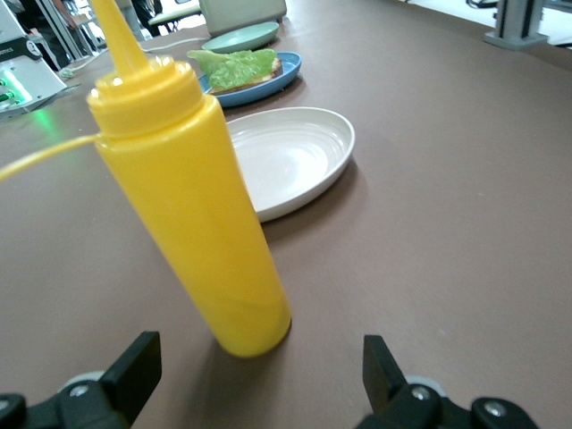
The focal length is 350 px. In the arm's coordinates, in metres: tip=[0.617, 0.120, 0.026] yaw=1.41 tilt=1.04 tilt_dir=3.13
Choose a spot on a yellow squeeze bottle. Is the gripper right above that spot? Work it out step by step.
Yellow squeeze bottle: pixel (165, 145)
Spot straight below the gripper: (282, 374)
Offset right in the picture ≈ -0.005 m
Offset up in the picture ≈ 0.011 m
Picture right, in the arm's axes = (cos(yaw), sin(yaw)) = (cos(1.41), sin(1.41)) = (0.160, 0.987)
Picture up, in the arm's axes = (-sin(yaw), cos(yaw)) = (-0.987, 0.160)
Move = offset right × picture right + offset up × picture up = -0.005 × (0.160, 0.987) + 0.011 × (-0.987, 0.160) = (-0.012, -0.003) m
Goal = tip + move = (0.617, 0.120) + (-0.012, -0.003) = (0.605, 0.117) m
Distance to move = √((-0.012)² + (-0.003)²) = 0.012 m
Lined up (within 0.02 m)? 0.012 < 0.02, so yes
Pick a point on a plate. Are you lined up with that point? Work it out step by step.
Plate: pixel (292, 151)
Spot straight below the gripper: (282, 374)
Offset right in the picture ≈ 0.013 m
Offset up in the picture ≈ 0.231 m
Picture right, in the arm's axes = (cos(yaw), sin(yaw)) = (cos(1.41), sin(1.41)) = (0.160, 0.987)
Picture up, in the arm's axes = (-sin(yaw), cos(yaw)) = (-0.987, 0.160)
Move = offset right × picture right + offset up × picture up = 0.013 × (0.160, 0.987) + 0.231 × (-0.987, 0.160) = (-0.226, 0.050) m
Goal = tip + move = (0.617, 0.120) + (-0.226, 0.050) = (0.391, 0.170) m
Distance to move = √((-0.226)² + 0.050²) = 0.231 m
Lined up (within 0.02 m)? 0.231 ≥ 0.02, so no
